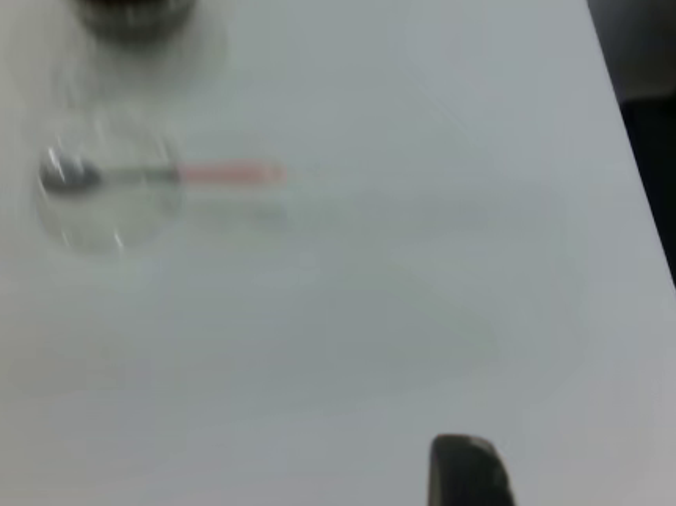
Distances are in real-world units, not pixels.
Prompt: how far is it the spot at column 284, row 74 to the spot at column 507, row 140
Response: It's about 0.142 m.

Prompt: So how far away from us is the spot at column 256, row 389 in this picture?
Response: Estimated at 0.494 m.

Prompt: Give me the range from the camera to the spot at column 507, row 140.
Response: That's 0.577 m.

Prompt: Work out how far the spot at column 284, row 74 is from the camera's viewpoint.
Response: Roughly 0.591 m from the viewpoint.

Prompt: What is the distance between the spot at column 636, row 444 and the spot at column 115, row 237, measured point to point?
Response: My estimate is 0.295 m.

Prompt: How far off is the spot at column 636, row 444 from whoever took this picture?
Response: It's 0.494 m away.

